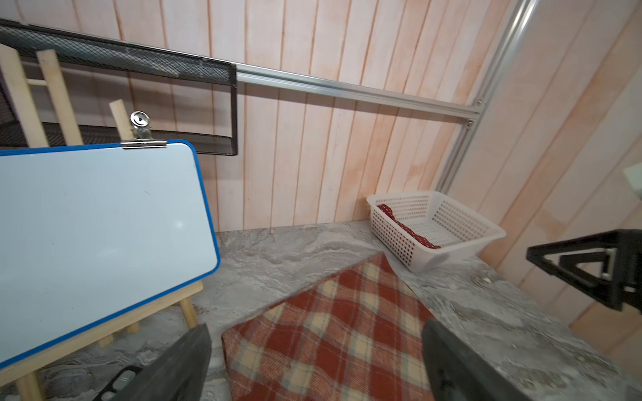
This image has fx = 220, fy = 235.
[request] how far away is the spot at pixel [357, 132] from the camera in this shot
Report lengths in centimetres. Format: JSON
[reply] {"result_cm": 62.5}
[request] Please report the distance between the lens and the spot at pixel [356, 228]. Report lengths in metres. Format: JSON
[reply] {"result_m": 0.717}
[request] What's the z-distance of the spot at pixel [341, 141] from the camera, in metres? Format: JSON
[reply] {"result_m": 0.621}
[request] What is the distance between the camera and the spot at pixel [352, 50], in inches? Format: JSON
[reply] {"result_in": 20.8}
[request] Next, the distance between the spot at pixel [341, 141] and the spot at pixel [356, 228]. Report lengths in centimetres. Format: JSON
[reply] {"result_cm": 25.8}
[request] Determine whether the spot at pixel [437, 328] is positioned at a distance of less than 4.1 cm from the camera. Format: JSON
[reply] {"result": false}
